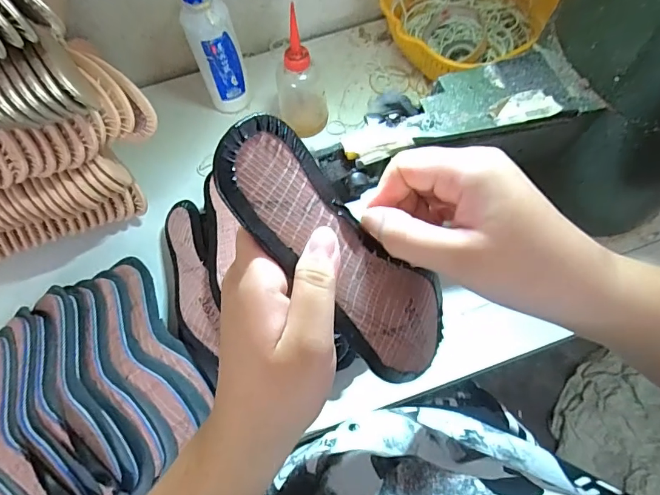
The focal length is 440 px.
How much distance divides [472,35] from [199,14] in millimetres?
335

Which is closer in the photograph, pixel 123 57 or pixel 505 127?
pixel 505 127

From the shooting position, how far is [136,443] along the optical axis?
1.398 feet

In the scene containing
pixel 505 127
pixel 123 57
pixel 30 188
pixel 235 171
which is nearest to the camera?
pixel 235 171

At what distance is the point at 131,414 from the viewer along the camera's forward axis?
42.8 cm

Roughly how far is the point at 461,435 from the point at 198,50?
491 millimetres

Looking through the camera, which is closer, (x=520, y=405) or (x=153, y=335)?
(x=153, y=335)

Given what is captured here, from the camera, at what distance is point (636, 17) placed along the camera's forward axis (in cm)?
32.0

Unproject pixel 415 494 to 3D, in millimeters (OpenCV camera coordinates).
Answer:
(47, 135, 242)

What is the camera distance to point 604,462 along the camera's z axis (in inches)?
43.18

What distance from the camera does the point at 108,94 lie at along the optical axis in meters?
0.414

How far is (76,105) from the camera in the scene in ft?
1.209

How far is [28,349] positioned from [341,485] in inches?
14.44

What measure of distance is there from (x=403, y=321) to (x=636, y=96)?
0.897 feet

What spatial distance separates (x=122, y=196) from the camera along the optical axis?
51.0cm

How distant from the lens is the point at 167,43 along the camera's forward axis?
600 mm

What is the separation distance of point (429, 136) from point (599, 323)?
0.211 meters

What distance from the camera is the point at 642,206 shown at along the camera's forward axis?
1.560ft

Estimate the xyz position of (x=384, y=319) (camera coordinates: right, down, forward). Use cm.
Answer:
(3.2, 4.2, 25.8)

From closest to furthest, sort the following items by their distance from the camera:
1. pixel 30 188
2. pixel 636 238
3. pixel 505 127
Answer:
pixel 505 127
pixel 30 188
pixel 636 238

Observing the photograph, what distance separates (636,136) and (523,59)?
11.6 cm

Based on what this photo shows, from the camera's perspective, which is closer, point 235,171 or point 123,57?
point 235,171

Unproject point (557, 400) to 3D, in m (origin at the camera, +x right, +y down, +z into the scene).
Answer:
(0.597, 0.402, 1.160)
